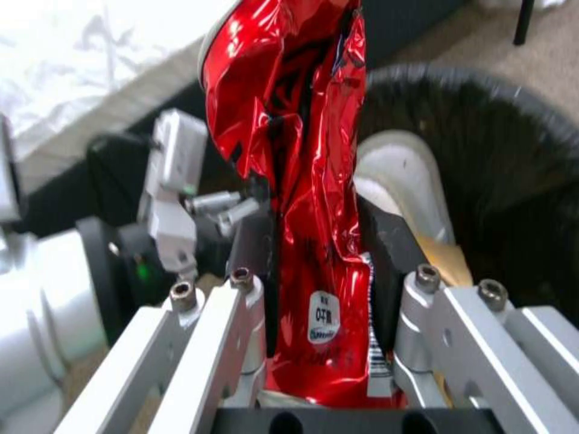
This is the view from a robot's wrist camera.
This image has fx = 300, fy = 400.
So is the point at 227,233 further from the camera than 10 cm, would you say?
yes
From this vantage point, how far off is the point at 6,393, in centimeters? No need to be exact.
about 16 cm
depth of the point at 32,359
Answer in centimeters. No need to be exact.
about 17 cm
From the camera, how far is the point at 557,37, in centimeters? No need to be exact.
about 74 cm
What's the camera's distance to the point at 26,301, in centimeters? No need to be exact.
about 17 cm
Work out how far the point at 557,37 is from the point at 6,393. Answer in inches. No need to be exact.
about 42 in
